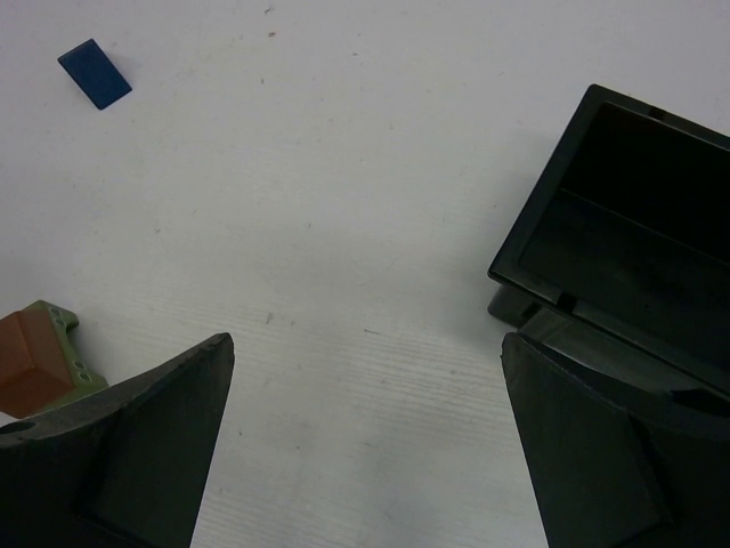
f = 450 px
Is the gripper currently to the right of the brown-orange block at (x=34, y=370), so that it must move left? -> yep
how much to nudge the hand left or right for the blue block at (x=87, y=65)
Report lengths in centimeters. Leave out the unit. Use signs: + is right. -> -21.0
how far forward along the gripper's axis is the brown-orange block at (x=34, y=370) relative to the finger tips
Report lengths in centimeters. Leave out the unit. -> 2.3
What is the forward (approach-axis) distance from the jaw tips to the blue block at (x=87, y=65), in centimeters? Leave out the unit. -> 24.8
